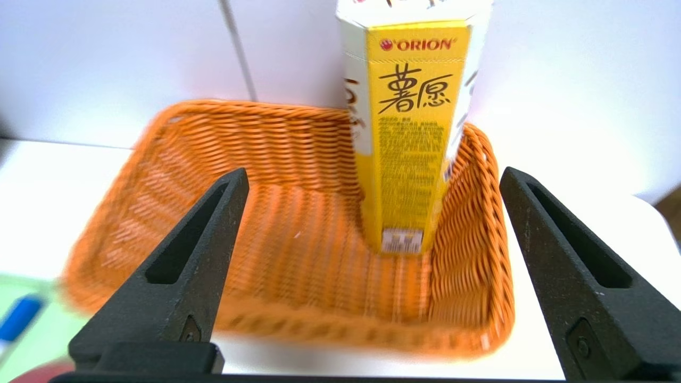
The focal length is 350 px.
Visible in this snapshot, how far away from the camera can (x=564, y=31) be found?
0.242 meters

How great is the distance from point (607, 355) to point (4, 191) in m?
0.540

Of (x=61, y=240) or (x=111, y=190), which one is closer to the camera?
(x=111, y=190)

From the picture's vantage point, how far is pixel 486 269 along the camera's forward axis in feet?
0.760

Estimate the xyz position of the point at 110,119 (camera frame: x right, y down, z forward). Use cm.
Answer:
(-25.9, -8.5, 38.3)

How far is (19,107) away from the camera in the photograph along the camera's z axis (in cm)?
38.5

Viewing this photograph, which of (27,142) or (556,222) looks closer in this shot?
(556,222)

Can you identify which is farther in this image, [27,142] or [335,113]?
[27,142]

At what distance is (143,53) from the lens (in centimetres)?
30.0

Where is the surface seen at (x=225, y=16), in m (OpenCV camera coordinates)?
(-0.089, -0.136, 0.261)

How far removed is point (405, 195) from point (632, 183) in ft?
0.958

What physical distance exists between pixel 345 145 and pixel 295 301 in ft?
0.484

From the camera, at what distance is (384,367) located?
0.897 ft

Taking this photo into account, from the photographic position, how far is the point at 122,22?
27.7 centimetres

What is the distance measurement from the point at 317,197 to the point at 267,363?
162 millimetres

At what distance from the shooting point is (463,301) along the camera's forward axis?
240 millimetres

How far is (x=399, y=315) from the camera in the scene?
0.930 feet
